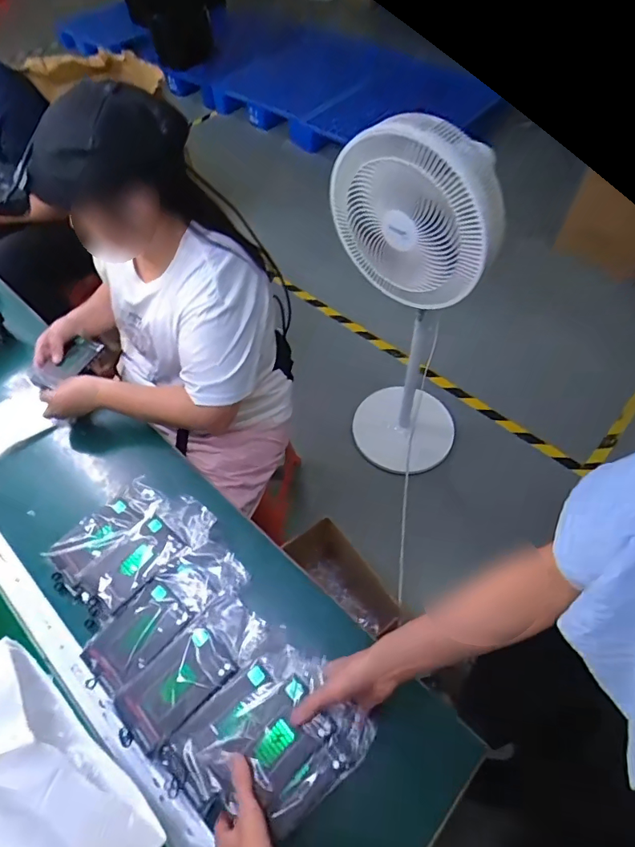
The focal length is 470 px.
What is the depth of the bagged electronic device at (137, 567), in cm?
72.6
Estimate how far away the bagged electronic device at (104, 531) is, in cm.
75.6
